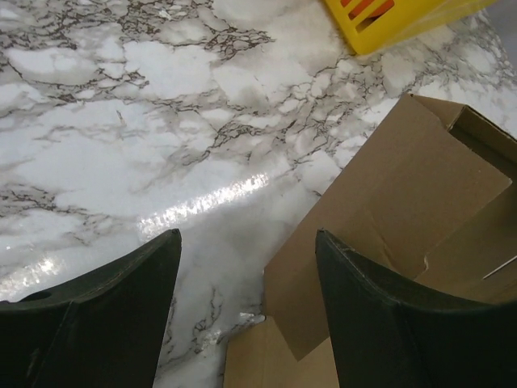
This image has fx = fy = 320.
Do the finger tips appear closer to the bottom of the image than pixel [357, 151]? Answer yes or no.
yes
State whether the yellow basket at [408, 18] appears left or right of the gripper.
right
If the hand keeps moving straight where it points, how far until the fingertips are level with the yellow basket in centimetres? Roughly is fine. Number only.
20
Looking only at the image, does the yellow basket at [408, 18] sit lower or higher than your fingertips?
higher
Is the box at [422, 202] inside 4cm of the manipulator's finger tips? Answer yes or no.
no
